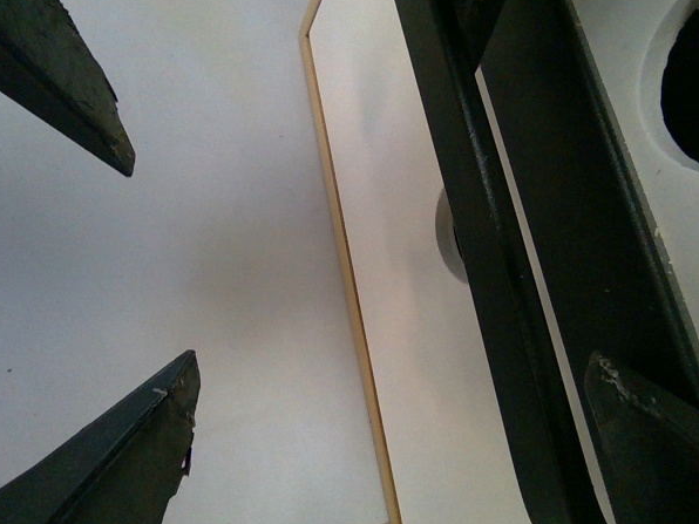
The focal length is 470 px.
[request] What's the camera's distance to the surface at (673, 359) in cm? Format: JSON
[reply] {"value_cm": 9.2}
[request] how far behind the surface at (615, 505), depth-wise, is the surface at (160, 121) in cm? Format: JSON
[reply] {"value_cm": 16.1}
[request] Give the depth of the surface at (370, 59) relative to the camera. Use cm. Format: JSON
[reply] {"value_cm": 21.3}
